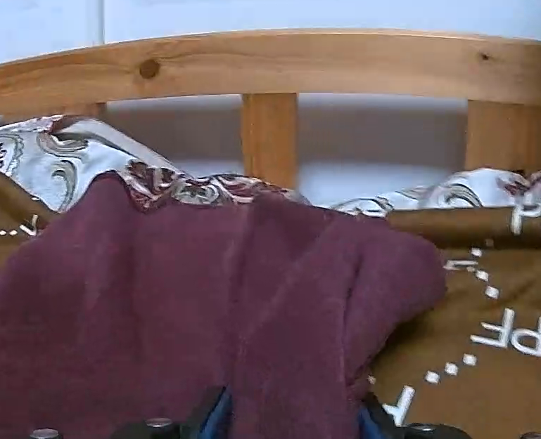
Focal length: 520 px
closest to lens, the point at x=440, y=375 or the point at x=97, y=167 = point at x=440, y=375
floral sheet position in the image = x=161, y=180
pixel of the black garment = not in the image
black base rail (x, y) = black base rail not found
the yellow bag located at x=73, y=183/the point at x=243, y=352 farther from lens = no yellow bag in this image
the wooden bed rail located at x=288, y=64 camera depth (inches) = 17
